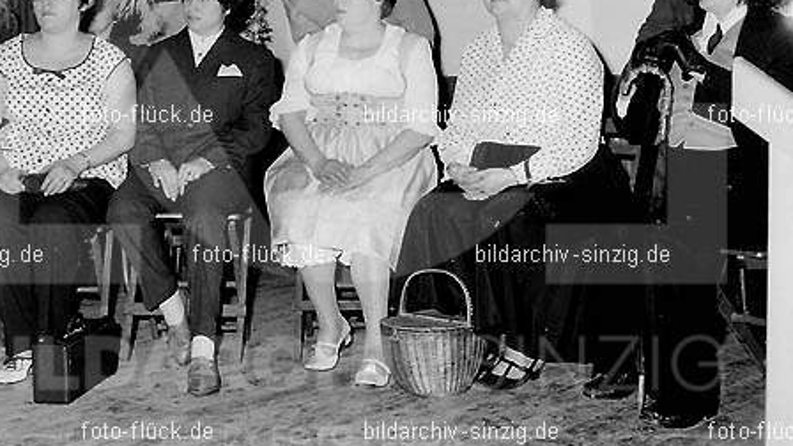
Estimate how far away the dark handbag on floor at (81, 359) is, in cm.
356.1
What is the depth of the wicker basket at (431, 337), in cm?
351.4
